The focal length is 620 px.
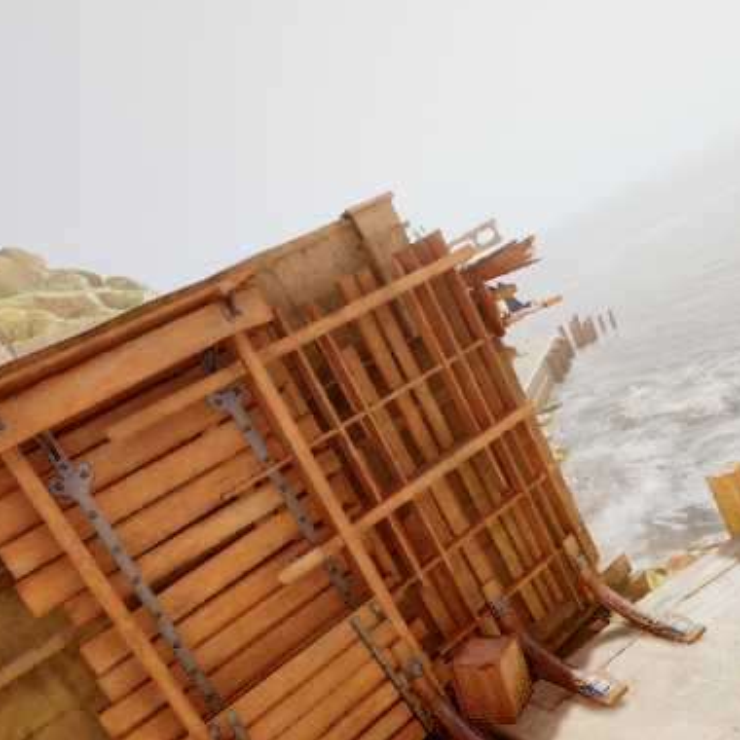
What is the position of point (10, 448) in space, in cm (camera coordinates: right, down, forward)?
(-271, 62, 477)

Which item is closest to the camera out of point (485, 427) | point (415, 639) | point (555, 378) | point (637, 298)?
point (415, 639)

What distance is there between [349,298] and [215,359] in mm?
1656

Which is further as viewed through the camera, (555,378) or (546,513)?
(555,378)

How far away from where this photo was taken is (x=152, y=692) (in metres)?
5.12

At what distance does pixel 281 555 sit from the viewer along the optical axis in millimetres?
5809

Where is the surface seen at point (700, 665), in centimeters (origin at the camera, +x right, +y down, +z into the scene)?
(323, 288, 563)

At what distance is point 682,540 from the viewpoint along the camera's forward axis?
12621mm

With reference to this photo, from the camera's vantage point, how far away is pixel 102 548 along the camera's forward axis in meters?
5.17

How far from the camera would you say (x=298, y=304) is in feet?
21.6

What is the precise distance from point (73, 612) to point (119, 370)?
203cm

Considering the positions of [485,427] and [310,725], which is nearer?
[310,725]

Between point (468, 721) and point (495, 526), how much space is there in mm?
2137

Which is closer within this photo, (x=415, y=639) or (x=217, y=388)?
(x=217, y=388)

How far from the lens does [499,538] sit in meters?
7.00

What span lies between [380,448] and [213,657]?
8.38 feet

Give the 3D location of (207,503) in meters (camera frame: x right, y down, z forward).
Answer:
(-1.48, 1.24, 5.60)

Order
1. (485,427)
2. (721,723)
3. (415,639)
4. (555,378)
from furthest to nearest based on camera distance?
(555,378), (485,427), (415,639), (721,723)

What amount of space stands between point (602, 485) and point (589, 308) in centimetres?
3842

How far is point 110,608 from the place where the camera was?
484 centimetres

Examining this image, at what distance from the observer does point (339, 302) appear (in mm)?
6795

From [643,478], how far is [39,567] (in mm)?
15654

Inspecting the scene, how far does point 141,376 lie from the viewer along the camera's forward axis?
513cm
